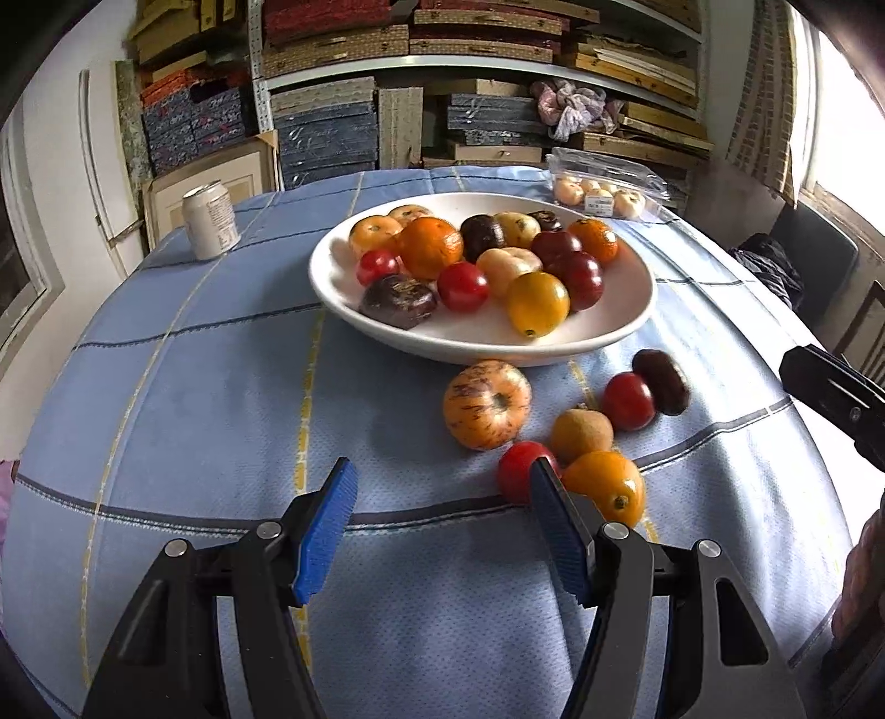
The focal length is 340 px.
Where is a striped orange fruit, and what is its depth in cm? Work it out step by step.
Location: (487, 404)
Opposite edges: (445, 424), (530, 384)
Size in pixels = √((530 − 445)² + (424 − 384)²) = 94 px
True size ≈ 4.1 cm
Depth = focal length × true size ÷ size in pixels = 340 × 4.1 ÷ 94 = 14.8 cm
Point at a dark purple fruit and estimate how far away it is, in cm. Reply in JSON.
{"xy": [661, 382], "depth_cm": 15.1}
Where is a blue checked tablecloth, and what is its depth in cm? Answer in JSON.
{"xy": [194, 399], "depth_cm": 17.9}
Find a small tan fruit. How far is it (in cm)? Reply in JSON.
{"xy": [581, 436], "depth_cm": 14.0}
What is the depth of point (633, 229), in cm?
36.8
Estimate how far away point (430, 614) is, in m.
0.108
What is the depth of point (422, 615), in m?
0.107
